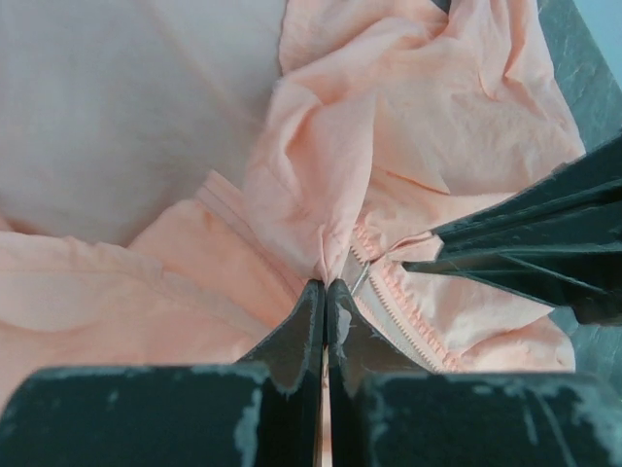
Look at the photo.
**Question:** does the spot at (2,248) exceed 40 centimetres in distance from the camera
**Answer:** Nope.

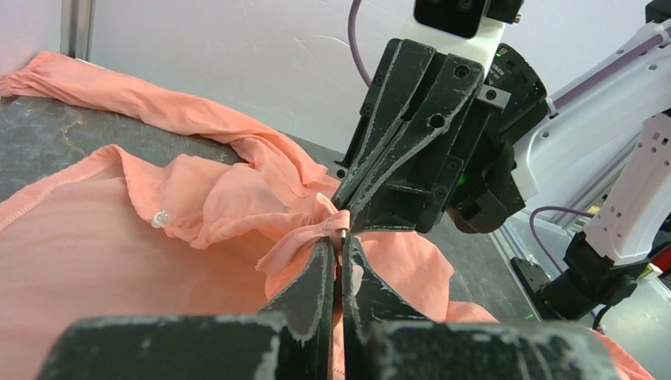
**Question:** does the spot at (282,306) exceed 4 centimetres in distance from the camera
**Answer:** Yep.

